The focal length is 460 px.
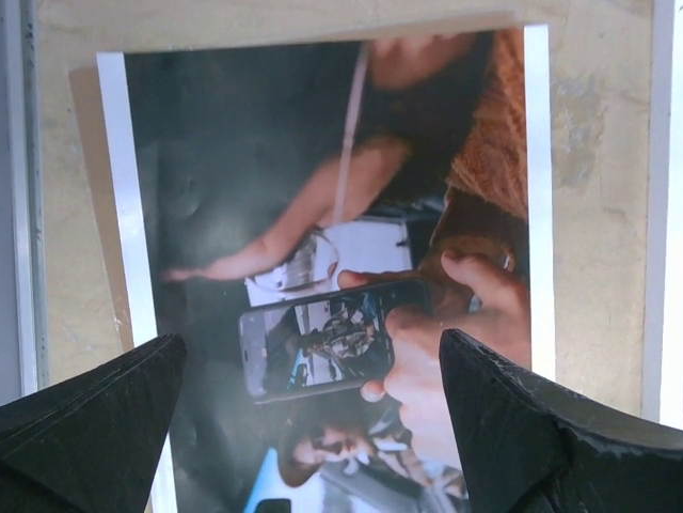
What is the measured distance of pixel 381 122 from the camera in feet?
1.026

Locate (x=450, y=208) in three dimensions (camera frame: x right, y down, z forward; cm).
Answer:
(7.6, -3.3, 32.1)

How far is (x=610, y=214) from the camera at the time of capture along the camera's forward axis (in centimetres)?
33.3

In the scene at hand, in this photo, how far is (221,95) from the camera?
305mm

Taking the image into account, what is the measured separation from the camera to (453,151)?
1.039 feet

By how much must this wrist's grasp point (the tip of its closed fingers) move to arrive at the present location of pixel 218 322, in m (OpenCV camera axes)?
(-0.077, 0.019, 0.171)

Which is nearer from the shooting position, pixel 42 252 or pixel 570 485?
pixel 570 485

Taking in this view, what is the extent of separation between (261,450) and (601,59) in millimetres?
368

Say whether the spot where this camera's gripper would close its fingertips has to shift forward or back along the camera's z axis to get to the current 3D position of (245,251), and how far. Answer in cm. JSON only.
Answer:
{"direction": "forward", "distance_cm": 16.8}

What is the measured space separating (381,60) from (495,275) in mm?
167

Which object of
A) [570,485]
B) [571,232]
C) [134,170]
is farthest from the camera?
[571,232]

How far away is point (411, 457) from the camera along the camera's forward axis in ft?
1.105

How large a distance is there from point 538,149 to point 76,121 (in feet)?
1.034

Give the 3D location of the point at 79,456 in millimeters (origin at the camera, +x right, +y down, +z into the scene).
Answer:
(-49, 37, 84)

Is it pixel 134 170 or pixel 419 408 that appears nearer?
pixel 134 170

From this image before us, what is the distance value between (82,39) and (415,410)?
13.54 inches

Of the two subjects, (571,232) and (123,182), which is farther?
(571,232)

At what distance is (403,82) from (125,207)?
0.678 ft

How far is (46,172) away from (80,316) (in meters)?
0.102

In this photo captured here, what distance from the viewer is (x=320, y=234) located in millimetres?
318

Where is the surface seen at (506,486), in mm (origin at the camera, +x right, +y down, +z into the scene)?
(34, 47, 93)

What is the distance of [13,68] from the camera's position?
1.023ft

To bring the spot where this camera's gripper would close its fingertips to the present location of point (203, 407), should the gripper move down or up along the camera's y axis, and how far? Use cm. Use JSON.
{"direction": "down", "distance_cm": 8.1}

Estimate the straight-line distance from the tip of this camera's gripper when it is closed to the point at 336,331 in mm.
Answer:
179

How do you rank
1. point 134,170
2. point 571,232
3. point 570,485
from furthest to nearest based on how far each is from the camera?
1. point 571,232
2. point 134,170
3. point 570,485

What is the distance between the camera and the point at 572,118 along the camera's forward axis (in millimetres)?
326

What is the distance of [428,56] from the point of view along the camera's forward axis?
1.018 feet
